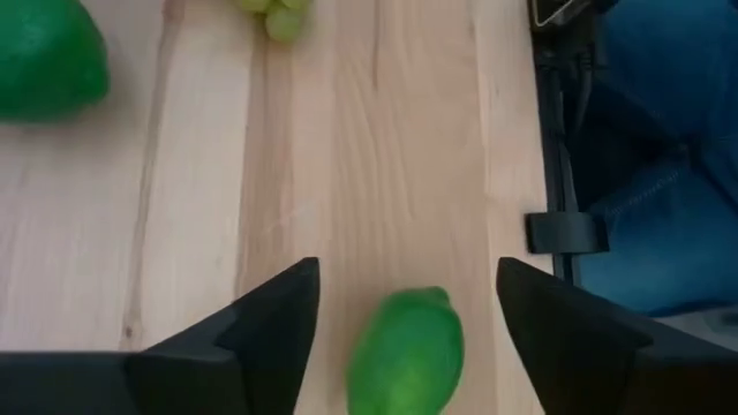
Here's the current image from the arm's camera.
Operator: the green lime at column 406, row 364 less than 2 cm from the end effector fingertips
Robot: no
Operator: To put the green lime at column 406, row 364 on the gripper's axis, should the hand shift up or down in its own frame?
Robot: down
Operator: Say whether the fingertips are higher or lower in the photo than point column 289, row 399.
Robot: higher
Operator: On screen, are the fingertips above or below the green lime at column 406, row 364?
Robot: above
